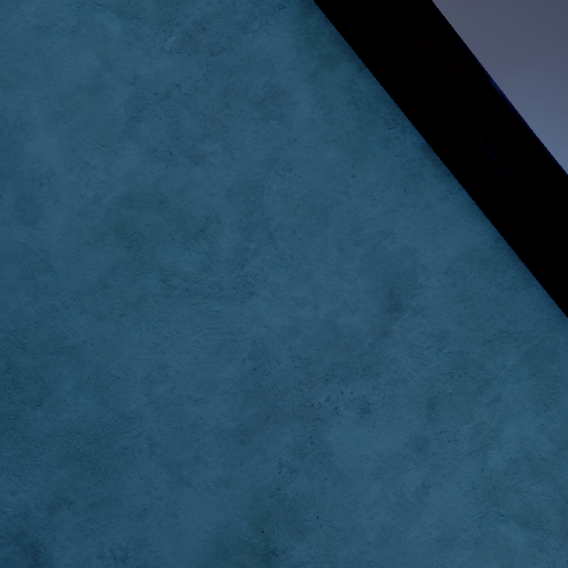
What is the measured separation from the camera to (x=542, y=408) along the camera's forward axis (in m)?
1.09

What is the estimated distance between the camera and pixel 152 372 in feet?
3.55

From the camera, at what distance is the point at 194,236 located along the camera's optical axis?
1.09 meters

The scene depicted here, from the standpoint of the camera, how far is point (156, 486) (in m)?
1.08

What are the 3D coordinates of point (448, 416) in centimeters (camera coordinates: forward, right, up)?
(108, 63, -51)

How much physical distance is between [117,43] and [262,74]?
576 mm

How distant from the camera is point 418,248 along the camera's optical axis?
109cm

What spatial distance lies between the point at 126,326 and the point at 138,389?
0.24 metres

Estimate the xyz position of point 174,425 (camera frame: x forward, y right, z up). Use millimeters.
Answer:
(1080, -417, -538)

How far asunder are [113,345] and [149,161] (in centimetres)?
72

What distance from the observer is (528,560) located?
42.4 inches

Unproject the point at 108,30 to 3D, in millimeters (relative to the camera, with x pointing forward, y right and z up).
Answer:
(1105, -682, 986)

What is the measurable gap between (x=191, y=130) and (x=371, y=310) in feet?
3.22

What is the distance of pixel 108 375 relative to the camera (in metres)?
1.08

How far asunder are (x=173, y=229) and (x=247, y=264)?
0.31 metres

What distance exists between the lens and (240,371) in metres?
1.08

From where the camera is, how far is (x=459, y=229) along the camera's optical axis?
3.60 ft

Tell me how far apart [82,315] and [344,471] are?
1.17 meters
